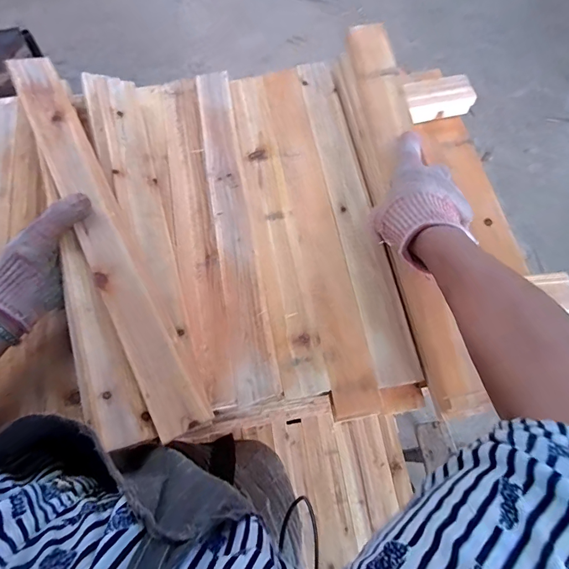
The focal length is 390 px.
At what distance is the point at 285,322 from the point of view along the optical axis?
0.45 metres

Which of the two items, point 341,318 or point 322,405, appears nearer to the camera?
point 341,318

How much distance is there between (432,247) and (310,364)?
0.598 ft

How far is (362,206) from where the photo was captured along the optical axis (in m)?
0.51

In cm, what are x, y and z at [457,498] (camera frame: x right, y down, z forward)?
(8.5, 10.5, 19.1)

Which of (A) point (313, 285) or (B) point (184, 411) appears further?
(A) point (313, 285)

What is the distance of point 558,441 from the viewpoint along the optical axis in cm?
19.2

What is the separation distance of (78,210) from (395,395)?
1.276ft

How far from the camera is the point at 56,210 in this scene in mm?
394

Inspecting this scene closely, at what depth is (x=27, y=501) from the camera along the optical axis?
19.7cm

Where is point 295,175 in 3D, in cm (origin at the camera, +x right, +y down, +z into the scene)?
(1.5, -14.7, 52.7)

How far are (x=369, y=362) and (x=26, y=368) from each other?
37.9 centimetres

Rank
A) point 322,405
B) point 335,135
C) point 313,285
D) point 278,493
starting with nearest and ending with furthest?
point 313,285, point 335,135, point 278,493, point 322,405

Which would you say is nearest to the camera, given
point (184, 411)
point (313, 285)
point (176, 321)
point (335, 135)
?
point (184, 411)

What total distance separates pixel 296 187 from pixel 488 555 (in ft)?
1.43

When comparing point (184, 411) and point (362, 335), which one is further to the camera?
point (362, 335)

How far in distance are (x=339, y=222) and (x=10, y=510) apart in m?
0.42

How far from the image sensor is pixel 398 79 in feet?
1.70

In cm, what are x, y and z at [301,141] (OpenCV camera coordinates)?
(2.4, -19.9, 54.4)

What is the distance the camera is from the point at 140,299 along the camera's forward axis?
393 mm

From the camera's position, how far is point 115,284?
39.5 cm

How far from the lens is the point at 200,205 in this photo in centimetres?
51.5

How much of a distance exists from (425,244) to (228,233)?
25.0cm
